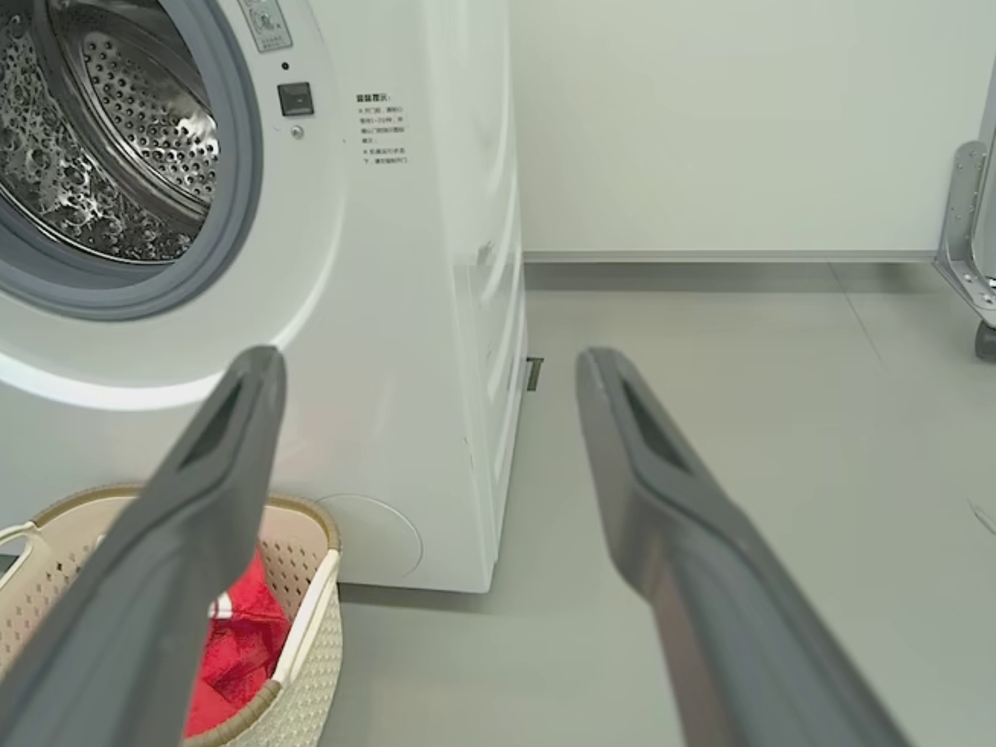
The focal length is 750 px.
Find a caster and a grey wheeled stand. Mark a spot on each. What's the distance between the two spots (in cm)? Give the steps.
Caster: at (993, 345), depth ≈ 91.4 cm
Grey wheeled stand: at (973, 284), depth ≈ 98.2 cm
Offset in the image plane ≈ 8.7 cm
Depth offset = 98.2 − 91.4 = 6.8 cm
Straight-line distance = √(offset in the image plane² + depth offset²) = √(8.7² + 6.8²) = 11.0 cm
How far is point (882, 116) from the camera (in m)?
0.966
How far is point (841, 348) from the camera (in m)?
1.002
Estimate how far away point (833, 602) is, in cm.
65.8
